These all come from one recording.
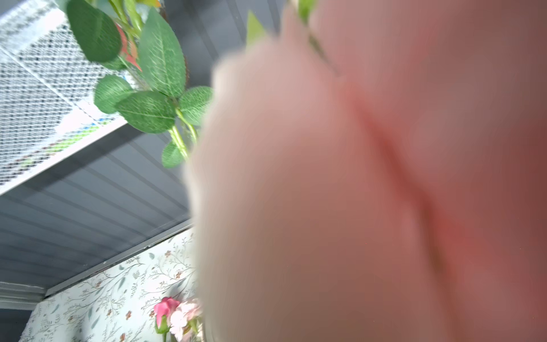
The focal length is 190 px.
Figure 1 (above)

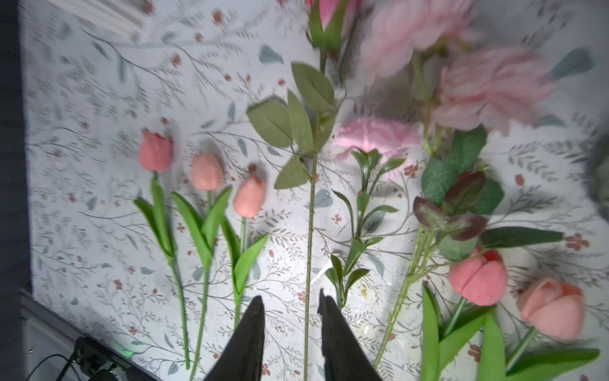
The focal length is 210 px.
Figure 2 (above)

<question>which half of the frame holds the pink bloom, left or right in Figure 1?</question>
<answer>left</answer>
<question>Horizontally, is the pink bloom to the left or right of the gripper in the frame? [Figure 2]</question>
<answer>right</answer>
